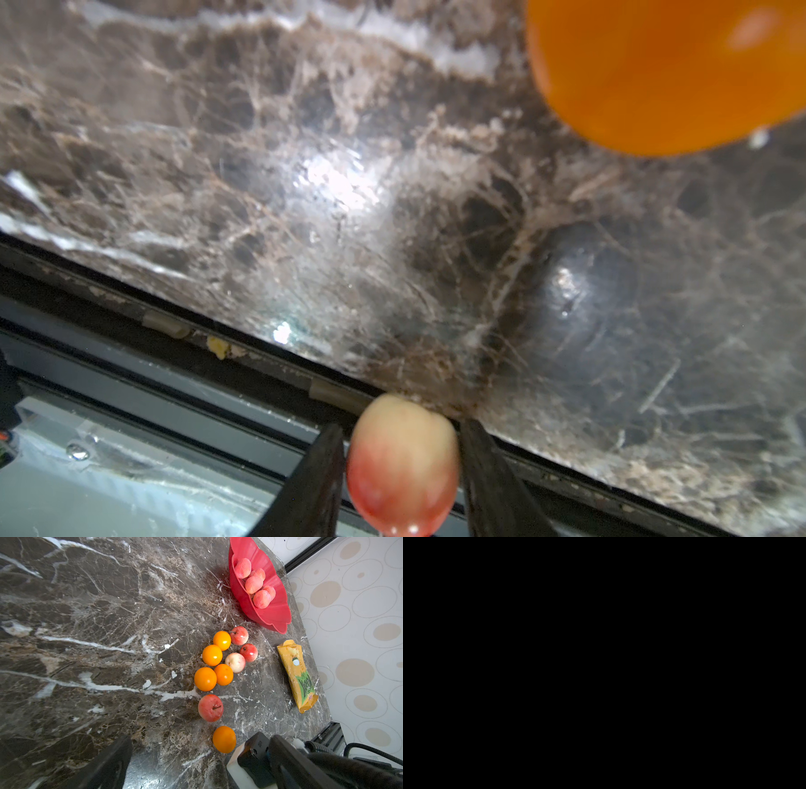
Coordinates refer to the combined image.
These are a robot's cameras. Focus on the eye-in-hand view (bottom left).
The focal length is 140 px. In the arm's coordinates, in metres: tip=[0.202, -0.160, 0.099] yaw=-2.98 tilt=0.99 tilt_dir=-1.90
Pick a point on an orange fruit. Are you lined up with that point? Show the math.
Orange fruit: pixel (224, 739)
Where the gripper would land if lowered straight down: (153, 733)
Gap right in the image ≈ 0.089 m
Gap up in the image ≈ -0.011 m
Image right, in the arm's axes = (cos(yaw), sin(yaw)) = (cos(-2.98), sin(-2.98)) = (-0.987, -0.161)
Image up, in the arm's axes = (-sin(yaw), cos(yaw)) = (0.161, -0.987)
Move = gap right × image right + gap up × image up = 0.089 × (-0.987, -0.161) + (-0.011) × (0.161, -0.987) = (-0.090, -0.003) m
Goal = tip + move = (0.202, -0.160) + (-0.090, -0.003) = (0.112, -0.163) m
Distance to move = √((-0.090)² + (-0.003)²) = 0.090 m
Lined up (within 0.02 m)? 0.090 ≥ 0.02, so no
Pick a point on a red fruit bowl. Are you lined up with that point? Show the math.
Red fruit bowl: pixel (274, 617)
Where the gripper would land if lowered straight down: (153, 733)
Gap right in the image ≈ 0.309 m
Gap up in the image ≈ 0.268 m
Image right, in the arm's axes = (cos(yaw), sin(yaw)) = (cos(-2.98), sin(-2.98)) = (-0.987, -0.161)
Image up, in the arm's axes = (-sin(yaw), cos(yaw)) = (0.161, -0.987)
Move = gap right × image right + gap up × image up = 0.309 × (-0.987, -0.161) + 0.268 × (0.161, -0.987) = (-0.262, -0.314) m
Goal = tip + move = (0.202, -0.160) + (-0.262, -0.314) = (-0.060, -0.474) m
Distance to move = √((-0.262)² + (-0.314)²) = 0.409 m
Lined up (within 0.02 m)? 0.409 ≥ 0.02, so no
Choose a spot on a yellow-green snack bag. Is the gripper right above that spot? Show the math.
Yellow-green snack bag: pixel (299, 676)
Where the gripper would land if lowered straight down: (153, 733)
Gap right in the image ≈ 0.401 m
Gap up in the image ≈ 0.120 m
Image right, in the arm's axes = (cos(yaw), sin(yaw)) = (cos(-2.98), sin(-2.98)) = (-0.987, -0.161)
Image up, in the arm's axes = (-sin(yaw), cos(yaw)) = (0.161, -0.987)
Move = gap right × image right + gap up × image up = 0.401 × (-0.987, -0.161) + 0.120 × (0.161, -0.987) = (-0.376, -0.183) m
Goal = tip + move = (0.202, -0.160) + (-0.376, -0.183) = (-0.174, -0.343) m
Distance to move = √((-0.376)² + (-0.183)²) = 0.418 m
Lined up (within 0.02 m)? 0.418 ≥ 0.02, so no
